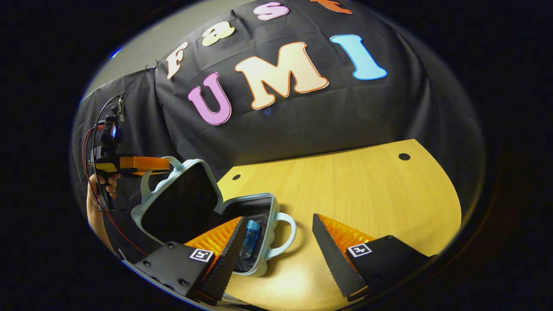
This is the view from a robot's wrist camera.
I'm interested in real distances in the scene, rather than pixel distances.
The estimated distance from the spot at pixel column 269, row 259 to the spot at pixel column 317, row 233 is 24 cm.
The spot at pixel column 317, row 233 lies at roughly 12 cm from the camera.
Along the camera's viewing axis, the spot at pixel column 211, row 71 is 54 cm out.
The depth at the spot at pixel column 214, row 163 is 86 cm.
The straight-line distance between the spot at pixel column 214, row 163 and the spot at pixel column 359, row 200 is 85 cm.
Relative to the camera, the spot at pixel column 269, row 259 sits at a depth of 25 cm.
